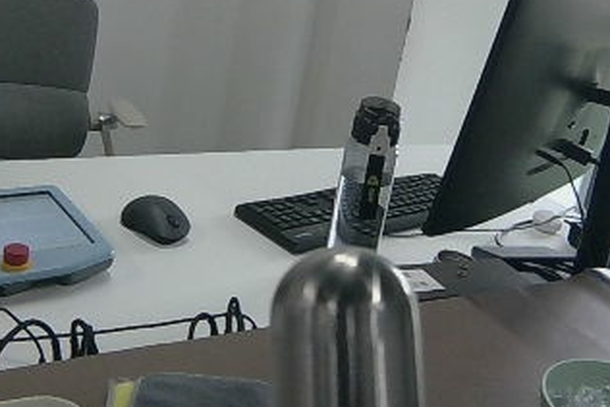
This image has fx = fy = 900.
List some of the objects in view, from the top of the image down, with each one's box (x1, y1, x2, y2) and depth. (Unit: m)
1. clear plastic bottle: [328, 96, 400, 251], 1.155 m
2. black keyboard: [234, 174, 440, 253], 1.335 m
3. black computer mouse: [120, 195, 191, 245], 1.243 m
4. red emergency stop button: [0, 243, 31, 272], 1.030 m

